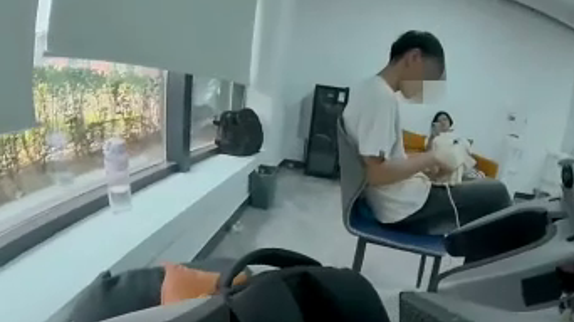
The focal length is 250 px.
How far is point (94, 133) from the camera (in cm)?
93.3
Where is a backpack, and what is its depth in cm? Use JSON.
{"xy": [240, 138], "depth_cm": 209.8}
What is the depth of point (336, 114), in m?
3.22
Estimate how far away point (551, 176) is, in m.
3.07
